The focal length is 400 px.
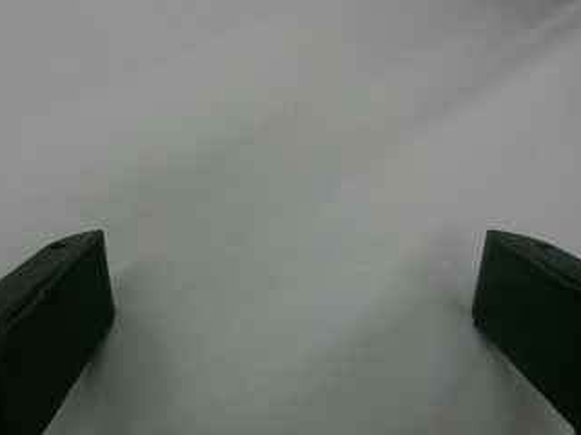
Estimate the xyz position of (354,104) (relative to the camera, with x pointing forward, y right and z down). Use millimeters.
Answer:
(153, 24, -43)

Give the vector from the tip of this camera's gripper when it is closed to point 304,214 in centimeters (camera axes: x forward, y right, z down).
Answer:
(1.5, 0.3, -0.8)

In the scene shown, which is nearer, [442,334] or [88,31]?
[442,334]

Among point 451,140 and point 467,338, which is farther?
point 451,140

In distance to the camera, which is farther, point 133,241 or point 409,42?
point 409,42

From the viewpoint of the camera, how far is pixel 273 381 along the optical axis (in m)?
0.104

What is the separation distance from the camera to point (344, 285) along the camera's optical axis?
119mm

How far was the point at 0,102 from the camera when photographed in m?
0.137

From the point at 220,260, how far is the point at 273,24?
112 millimetres

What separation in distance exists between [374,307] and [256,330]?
3.5 centimetres

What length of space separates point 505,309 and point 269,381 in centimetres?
6.0

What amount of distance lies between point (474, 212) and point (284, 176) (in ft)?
0.212

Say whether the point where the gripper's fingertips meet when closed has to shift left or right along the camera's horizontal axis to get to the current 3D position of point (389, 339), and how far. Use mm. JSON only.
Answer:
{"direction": "right", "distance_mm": 26}

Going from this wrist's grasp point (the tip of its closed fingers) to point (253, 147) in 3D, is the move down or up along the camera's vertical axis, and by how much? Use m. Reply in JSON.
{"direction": "up", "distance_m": 0.032}

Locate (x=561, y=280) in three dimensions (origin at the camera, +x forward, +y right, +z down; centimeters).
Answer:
(7.7, 5.0, 1.2)

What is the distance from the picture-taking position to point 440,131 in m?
0.151

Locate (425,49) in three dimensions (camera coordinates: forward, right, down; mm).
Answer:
(172, 57, -72)

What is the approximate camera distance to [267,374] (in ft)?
0.343

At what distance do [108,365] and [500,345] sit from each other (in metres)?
0.105

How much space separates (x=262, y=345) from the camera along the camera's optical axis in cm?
10.8

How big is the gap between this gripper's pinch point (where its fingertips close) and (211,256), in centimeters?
2.6

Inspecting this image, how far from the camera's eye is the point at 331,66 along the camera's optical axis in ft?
0.531

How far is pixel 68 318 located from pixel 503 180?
0.459ft

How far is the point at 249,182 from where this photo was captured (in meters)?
0.133

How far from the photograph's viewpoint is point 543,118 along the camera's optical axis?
158mm
